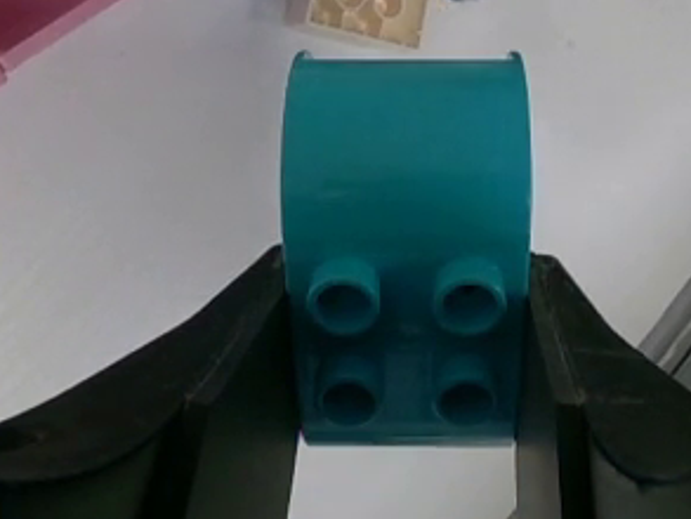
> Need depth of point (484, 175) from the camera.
Its depth is about 4.6 inches.
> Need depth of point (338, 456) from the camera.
Its depth is about 15.2 inches.
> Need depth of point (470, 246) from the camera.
Its depth is about 4.7 inches.
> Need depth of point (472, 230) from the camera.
Its depth is about 4.6 inches.
